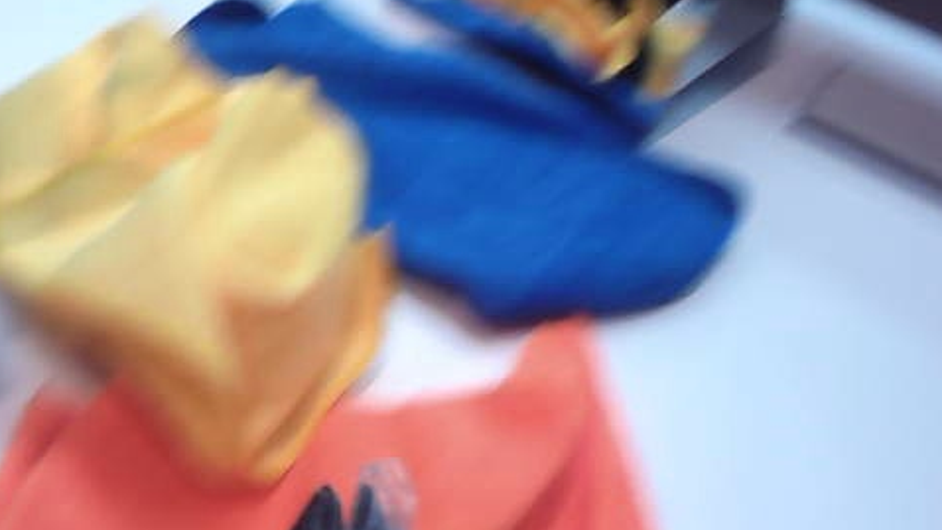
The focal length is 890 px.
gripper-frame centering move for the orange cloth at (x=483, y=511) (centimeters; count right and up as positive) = (2.2, -16.2)
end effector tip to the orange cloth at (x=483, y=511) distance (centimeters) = 20.4
